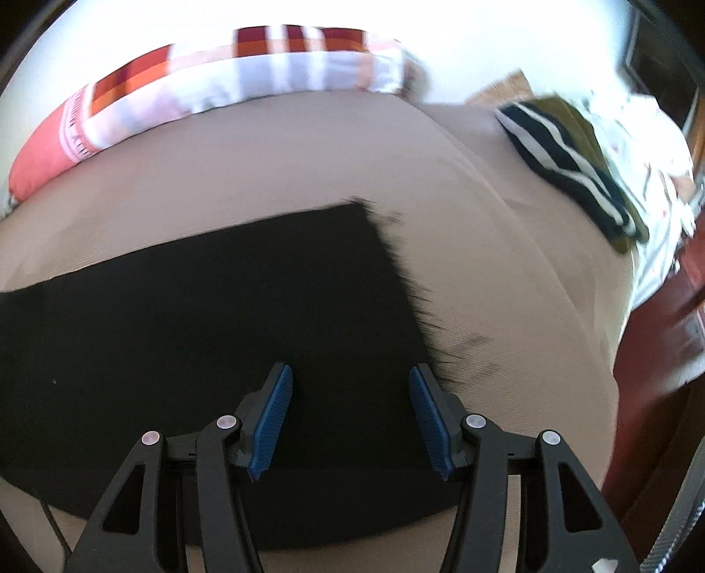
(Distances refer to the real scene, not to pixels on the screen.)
Length of the straight line joining pixel (346, 429) and pixel (379, 466)?
24 mm

Pick the farther one: pixel (336, 474) or pixel (251, 449).
(A) pixel (336, 474)
(B) pixel (251, 449)
A

I need the actual distance from pixel (251, 449) to pixel (538, 173), not the on-screen one.
(A) 525 mm
(B) 895 mm
A

Which has more distance from the camera: pixel (379, 466) or pixel (417, 206)?
(A) pixel (417, 206)
(B) pixel (379, 466)
A

